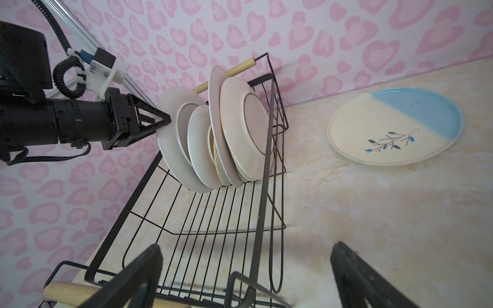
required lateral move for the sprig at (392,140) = right
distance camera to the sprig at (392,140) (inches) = 12.8
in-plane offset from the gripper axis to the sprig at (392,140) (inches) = 11.1 right; 1.4 down
